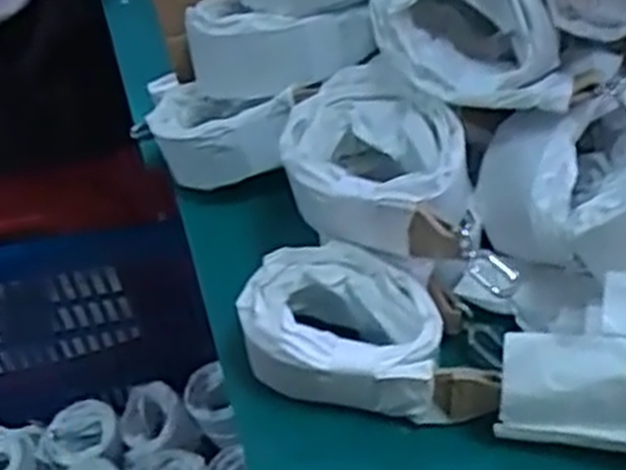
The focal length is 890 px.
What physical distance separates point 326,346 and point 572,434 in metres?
0.127

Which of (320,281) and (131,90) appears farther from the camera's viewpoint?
(131,90)

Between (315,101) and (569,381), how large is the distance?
210 mm

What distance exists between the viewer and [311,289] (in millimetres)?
489

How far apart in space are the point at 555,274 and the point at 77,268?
68.9 centimetres

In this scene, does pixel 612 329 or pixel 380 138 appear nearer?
pixel 612 329

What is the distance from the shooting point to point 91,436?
1.206m

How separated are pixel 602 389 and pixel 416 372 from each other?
87 millimetres

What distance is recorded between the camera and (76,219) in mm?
1094

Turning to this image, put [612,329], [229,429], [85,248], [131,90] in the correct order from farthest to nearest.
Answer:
[229,429], [85,248], [131,90], [612,329]

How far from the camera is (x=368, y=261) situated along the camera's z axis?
1.584 ft

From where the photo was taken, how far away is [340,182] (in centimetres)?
46.2

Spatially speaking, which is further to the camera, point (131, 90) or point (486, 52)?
point (131, 90)

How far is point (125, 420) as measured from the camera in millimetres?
1212

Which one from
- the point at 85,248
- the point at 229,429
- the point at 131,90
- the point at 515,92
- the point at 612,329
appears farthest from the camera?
the point at 229,429

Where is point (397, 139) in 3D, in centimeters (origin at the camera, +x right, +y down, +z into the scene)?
(4.7, -5.3, 49.7)

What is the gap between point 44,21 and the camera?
852mm

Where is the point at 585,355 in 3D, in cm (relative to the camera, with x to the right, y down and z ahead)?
(12.6, 5.6, 40.9)

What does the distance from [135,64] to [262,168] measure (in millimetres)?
367

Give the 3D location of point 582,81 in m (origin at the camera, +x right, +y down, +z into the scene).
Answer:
(0.142, -0.081, 0.465)

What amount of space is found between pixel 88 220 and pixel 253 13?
62.3 centimetres

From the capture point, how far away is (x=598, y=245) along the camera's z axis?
0.425 m

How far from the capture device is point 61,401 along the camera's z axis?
4.160 feet
